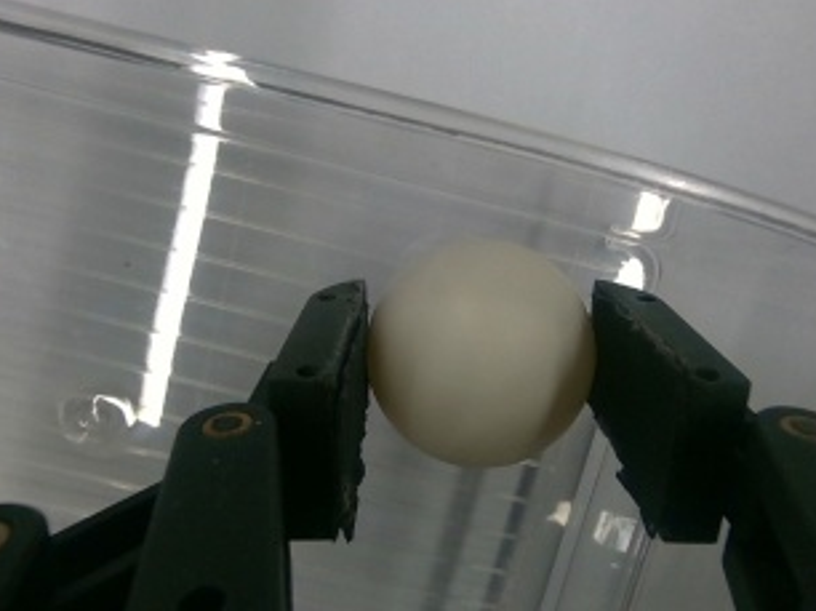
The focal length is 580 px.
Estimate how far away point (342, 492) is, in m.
0.076
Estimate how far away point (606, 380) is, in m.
0.092
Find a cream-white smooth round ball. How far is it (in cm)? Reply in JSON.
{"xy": [481, 337], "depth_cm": 8.7}
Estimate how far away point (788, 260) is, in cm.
14.9
